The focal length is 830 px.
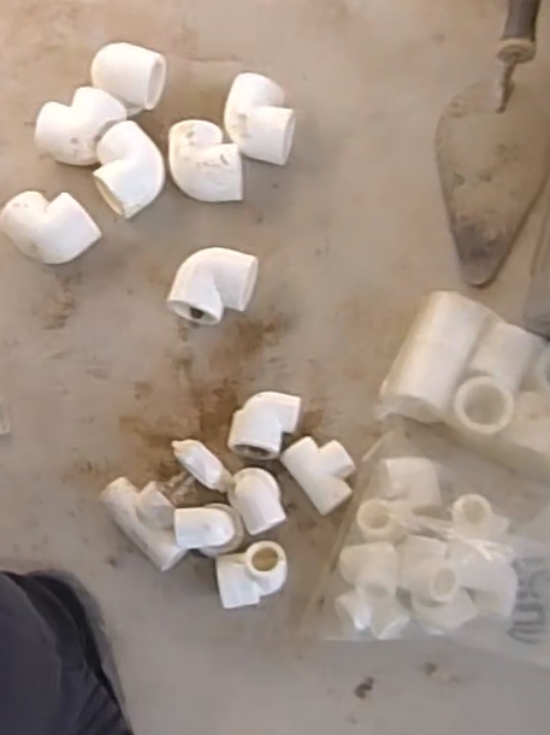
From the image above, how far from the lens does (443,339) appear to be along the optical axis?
62.0cm

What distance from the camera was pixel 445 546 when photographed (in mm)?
559

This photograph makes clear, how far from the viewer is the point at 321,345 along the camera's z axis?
2.192 ft

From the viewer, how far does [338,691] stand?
0.590 metres

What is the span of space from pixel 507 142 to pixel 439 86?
0.257ft

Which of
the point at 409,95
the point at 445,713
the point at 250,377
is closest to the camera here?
the point at 445,713

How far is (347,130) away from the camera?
72.2cm

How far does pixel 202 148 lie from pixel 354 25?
0.635ft

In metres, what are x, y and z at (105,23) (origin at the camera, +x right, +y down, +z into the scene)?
(-0.150, -0.303, 0.764)

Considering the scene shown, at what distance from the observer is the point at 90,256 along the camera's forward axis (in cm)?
69.9

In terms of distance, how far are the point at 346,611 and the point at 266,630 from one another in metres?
0.064

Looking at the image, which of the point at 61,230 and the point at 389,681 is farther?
the point at 61,230

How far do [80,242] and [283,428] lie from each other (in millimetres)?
221

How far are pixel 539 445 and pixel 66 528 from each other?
36.4cm

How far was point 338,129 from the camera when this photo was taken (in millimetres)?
722

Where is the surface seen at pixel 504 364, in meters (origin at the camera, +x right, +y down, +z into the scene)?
(0.171, -0.002, 0.614)

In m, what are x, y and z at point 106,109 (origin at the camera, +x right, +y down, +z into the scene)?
(-0.135, -0.207, 0.690)

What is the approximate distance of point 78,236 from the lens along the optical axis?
2.202 ft

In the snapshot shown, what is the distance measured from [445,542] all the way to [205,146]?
36.3 centimetres

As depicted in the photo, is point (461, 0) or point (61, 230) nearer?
point (61, 230)

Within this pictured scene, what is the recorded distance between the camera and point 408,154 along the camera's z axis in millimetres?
717

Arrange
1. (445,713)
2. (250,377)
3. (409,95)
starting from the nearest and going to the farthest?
(445,713) → (250,377) → (409,95)

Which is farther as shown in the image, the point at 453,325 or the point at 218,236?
the point at 218,236
